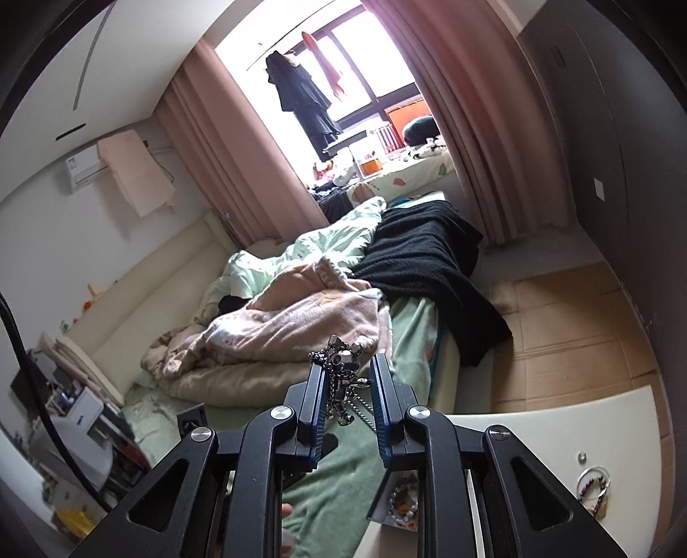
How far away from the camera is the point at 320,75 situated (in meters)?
1.741

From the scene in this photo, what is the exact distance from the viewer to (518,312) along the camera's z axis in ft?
3.236

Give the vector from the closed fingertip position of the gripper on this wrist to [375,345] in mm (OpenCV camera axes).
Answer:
(60, 74, 444)

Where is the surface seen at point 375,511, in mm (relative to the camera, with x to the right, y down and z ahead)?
(38, 287, 263)

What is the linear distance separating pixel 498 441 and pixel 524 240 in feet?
5.461

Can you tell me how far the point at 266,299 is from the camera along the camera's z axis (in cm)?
84.7

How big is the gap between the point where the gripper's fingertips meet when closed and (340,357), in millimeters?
8

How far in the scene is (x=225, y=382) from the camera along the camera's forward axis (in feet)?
2.259

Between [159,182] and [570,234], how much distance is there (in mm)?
2988

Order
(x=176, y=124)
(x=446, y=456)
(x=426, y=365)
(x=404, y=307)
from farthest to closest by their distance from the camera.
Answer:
(x=176, y=124) → (x=404, y=307) → (x=426, y=365) → (x=446, y=456)

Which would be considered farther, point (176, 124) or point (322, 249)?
point (176, 124)

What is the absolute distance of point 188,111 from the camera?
147.0 cm

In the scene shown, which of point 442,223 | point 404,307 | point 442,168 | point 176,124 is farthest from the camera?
point 176,124

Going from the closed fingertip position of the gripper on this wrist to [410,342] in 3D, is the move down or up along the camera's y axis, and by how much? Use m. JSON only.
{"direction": "down", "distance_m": 0.071}

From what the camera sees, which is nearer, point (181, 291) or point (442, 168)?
point (442, 168)

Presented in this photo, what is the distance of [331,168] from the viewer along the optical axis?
239.0cm

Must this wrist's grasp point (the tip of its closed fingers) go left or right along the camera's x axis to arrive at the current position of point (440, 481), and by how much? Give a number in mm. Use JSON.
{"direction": "right", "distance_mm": 23}

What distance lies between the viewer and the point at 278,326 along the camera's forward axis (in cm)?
66.9

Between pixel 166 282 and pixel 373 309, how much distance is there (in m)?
1.926

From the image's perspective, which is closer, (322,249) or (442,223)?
(442,223)

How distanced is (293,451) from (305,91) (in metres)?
2.277

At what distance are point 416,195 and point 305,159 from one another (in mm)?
1326

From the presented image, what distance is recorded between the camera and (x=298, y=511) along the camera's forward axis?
1.130ft

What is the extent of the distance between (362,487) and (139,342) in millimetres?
1965

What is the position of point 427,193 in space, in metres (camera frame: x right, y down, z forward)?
(0.466, -0.591, 1.402)

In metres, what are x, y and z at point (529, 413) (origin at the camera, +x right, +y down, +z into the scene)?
(0.276, 0.180, 0.302)

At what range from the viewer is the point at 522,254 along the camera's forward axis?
1244 mm
